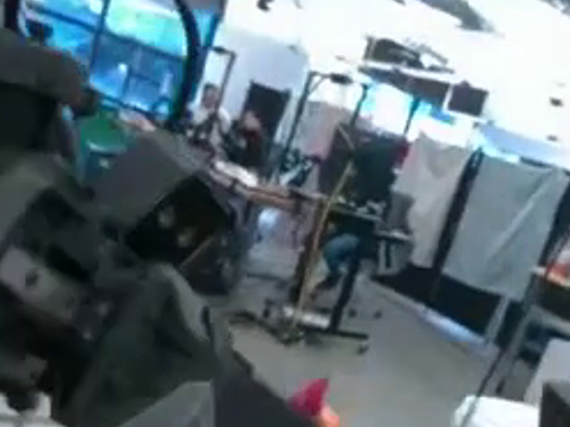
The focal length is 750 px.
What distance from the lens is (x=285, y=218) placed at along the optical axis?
18.126ft

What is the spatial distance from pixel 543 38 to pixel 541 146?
2.374 feet

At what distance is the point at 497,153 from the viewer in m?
5.189

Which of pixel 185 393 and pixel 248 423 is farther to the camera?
pixel 248 423

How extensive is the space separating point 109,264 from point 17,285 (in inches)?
1.76

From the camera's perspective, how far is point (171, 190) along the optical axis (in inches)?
12.10

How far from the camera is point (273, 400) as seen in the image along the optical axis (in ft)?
0.829

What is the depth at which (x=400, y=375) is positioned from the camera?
4.996 m

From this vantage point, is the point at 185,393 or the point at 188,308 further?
the point at 188,308

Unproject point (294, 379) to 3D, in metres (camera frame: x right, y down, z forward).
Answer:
(0.058, 0.971, 4.273)

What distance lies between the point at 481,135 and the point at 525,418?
2701 mm

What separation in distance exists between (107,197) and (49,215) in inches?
2.64

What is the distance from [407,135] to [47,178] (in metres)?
5.146

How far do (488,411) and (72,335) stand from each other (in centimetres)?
287.2

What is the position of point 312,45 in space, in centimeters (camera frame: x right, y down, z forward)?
(20.3, -116.6, 536.0)

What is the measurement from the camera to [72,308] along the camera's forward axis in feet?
0.819

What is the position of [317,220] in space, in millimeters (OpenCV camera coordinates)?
(231, 60, 5197)

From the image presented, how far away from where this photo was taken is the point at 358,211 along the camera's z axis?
5131 mm

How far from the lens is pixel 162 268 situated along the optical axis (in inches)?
10.61

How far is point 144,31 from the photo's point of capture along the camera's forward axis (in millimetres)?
4867
